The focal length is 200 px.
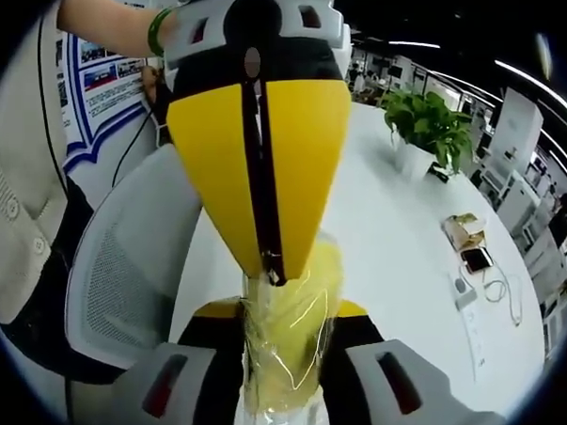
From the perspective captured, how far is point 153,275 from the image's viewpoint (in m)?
0.295

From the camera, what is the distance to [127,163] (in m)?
1.381

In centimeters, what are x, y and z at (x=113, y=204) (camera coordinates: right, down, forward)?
(-28.9, -1.4, 24.5)

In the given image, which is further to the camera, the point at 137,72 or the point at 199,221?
the point at 137,72

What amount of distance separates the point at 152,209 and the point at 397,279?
1.648 ft

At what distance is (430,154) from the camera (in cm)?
49.9

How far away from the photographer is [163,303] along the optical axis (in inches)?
11.41

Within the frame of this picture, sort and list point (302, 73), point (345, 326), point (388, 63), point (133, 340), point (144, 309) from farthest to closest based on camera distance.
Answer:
1. point (388, 63)
2. point (144, 309)
3. point (133, 340)
4. point (345, 326)
5. point (302, 73)

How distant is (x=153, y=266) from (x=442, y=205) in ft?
2.683

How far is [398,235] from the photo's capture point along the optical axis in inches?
16.29

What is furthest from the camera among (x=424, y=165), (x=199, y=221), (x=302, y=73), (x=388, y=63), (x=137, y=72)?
(x=388, y=63)

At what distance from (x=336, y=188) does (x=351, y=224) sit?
5.22 inches

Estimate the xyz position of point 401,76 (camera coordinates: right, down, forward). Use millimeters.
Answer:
(3290, -3738, 3765)

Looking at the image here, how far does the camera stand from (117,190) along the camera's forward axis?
0.845 feet

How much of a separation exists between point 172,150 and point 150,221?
0.174 meters

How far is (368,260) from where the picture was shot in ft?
1.191

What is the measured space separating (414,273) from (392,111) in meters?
0.539

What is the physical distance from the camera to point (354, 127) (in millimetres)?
952

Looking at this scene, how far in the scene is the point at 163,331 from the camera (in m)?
0.253

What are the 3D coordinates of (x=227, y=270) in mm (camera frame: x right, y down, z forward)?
(-101, 104, 337)

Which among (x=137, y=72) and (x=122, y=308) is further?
(x=137, y=72)

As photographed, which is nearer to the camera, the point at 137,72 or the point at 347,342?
the point at 347,342

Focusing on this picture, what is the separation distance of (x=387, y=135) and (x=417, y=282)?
0.877 meters
